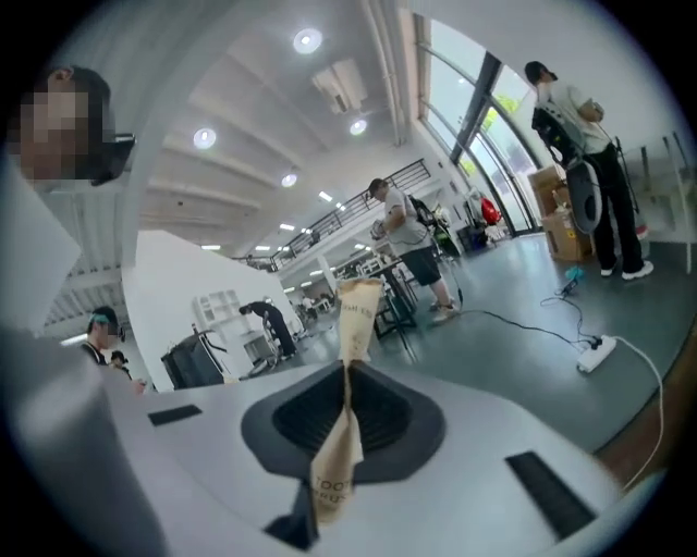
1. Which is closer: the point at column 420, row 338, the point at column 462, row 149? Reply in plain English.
Should be the point at column 420, row 338.
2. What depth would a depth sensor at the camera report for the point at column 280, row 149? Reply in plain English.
I'd estimate 4.62 m.
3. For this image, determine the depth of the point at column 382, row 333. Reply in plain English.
About 1.85 m from the camera.
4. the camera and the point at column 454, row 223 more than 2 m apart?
Yes
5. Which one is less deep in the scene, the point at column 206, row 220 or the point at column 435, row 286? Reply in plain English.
The point at column 435, row 286 is nearer.
